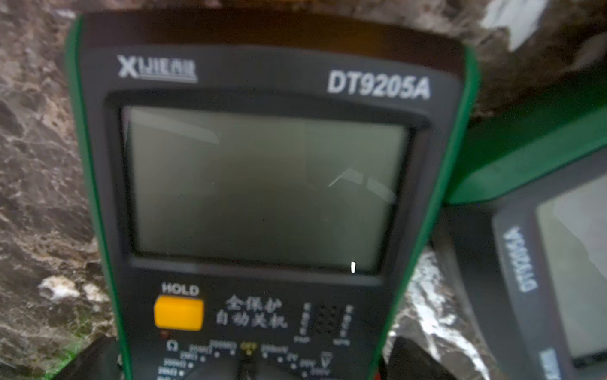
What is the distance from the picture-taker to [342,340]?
0.270 feet

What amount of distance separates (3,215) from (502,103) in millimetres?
167

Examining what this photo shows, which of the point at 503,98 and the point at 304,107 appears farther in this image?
the point at 503,98

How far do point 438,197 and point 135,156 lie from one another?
0.069m

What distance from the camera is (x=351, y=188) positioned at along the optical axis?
67 mm

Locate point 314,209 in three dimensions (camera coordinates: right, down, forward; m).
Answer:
(0.002, 0.004, 0.068)

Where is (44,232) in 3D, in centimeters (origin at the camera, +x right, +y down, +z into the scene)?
(-9.6, 1.5, 9.1)

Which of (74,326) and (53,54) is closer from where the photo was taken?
(53,54)

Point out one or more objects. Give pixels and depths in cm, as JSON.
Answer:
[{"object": "multimeter", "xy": [251, 182], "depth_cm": 6.3}]

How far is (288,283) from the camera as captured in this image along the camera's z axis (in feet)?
0.240

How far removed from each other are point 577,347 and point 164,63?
0.135 metres

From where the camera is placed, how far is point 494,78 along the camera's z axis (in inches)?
3.57

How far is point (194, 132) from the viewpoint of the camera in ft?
0.188

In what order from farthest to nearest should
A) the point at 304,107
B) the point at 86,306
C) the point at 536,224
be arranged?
the point at 86,306 → the point at 536,224 → the point at 304,107

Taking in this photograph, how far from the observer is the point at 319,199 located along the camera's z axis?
6.7 cm

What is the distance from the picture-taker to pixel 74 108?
2.11 inches

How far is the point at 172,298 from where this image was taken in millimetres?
70
